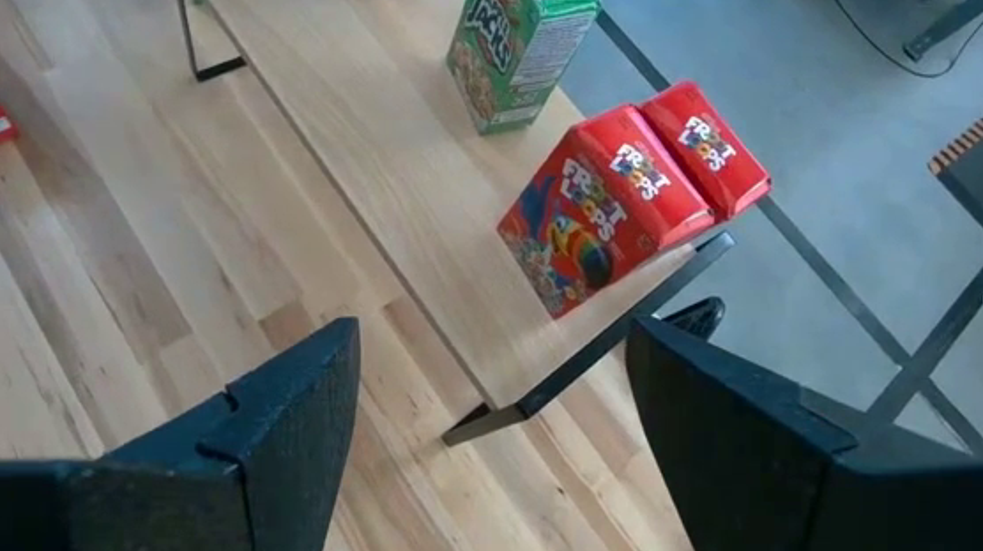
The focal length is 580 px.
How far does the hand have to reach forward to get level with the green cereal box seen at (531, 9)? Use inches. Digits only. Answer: 9.7
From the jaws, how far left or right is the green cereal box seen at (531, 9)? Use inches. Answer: right by 1.4
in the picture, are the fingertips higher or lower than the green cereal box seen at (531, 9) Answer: lower
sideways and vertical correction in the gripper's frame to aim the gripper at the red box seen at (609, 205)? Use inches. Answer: right by 2.8; down by 1.1
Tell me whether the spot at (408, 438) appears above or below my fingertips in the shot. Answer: below
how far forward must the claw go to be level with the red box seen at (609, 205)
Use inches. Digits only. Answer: 7.0
